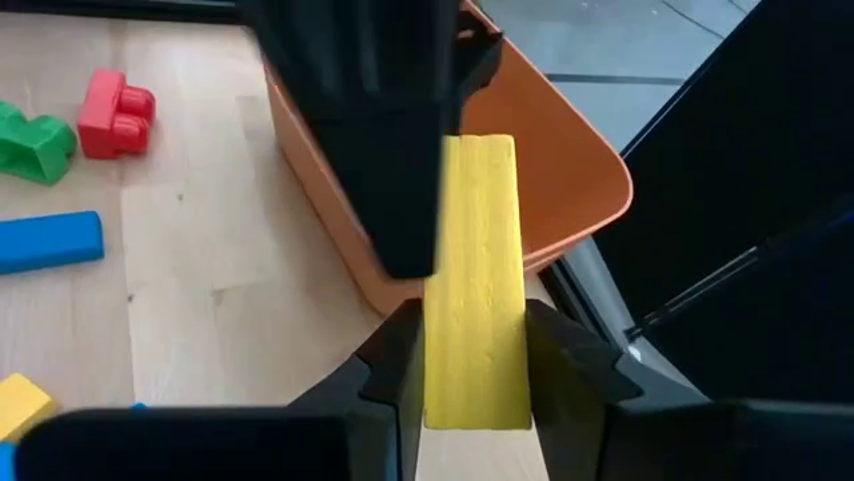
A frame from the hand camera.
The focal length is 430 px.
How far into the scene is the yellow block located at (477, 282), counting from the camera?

Close to 10.3 cm.

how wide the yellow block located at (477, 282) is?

Approximately 2.3 cm.

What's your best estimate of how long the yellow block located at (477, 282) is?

I'd say 7.0 cm.

